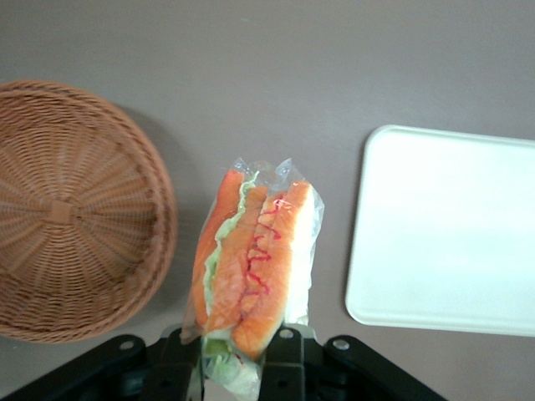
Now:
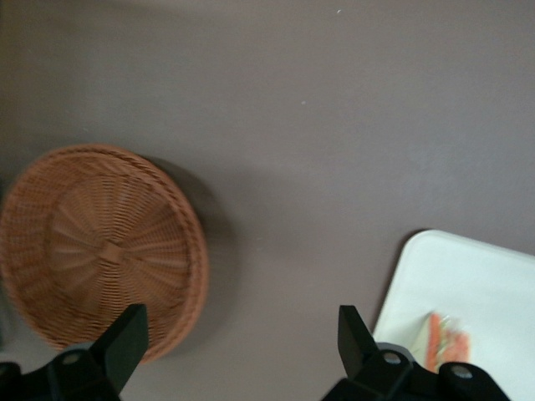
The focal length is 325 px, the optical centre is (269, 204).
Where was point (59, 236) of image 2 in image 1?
out of view
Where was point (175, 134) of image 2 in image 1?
[114, 70]
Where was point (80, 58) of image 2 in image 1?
out of view
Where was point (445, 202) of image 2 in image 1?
[396, 99]
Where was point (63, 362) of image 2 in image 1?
on the gripper
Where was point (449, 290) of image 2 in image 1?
[414, 184]
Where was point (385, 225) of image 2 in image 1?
[346, 131]
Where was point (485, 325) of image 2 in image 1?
[451, 212]
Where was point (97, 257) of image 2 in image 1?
[42, 222]
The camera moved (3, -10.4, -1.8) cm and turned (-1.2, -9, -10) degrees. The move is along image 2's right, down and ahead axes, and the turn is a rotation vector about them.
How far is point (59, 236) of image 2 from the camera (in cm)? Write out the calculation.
Same point in image 1: out of view, so can't triangulate
Depth by eye ≈ 45.7 cm
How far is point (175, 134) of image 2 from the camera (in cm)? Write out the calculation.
Same point in image 1: (114, 70)
Lens distortion: small
With the camera's turn undone = (114, 70) rotated by (1.2, 9, 10) degrees = (196, 50)
Shift in y = 50 − 134 = -84 px
Pixels from centre = 50 − 204 = -154 px
Depth = (focal length × move down − pixels from centre × move ahead) / shift = (325 × (-10.4) − (-154) × (-1.8)) / (-84) = (-3380 − 277.2) / (-84) = -3657.2 / (-84) = 43.5 cm
